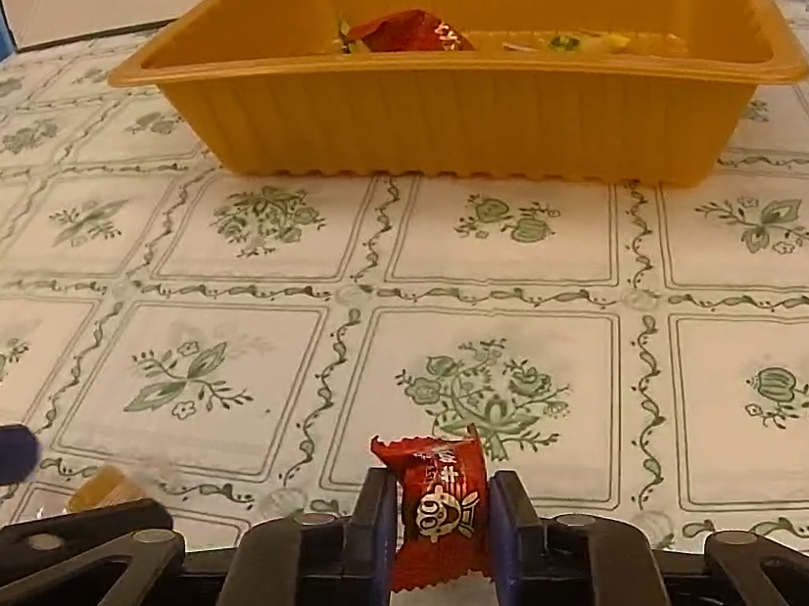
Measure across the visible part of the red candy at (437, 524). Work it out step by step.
Real size ≈ 2.9 cm
Edges: (425, 437), (446, 582)
Size in pixels = √((446 - 425)² + (582 - 437)²) = 147 px
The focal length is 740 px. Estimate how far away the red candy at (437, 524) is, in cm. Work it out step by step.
Distance from the camera = focal length × real size / size in pixels = 740 × 2.9 / 147 = 14.6 cm
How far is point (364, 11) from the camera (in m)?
0.425
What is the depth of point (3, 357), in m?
0.261
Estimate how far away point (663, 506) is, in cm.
18.7
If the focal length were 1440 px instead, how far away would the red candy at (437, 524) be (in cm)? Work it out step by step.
Distance from the camera = focal length × real size / size in pixels = 1440 × 2.9 / 147 = 28.4 cm
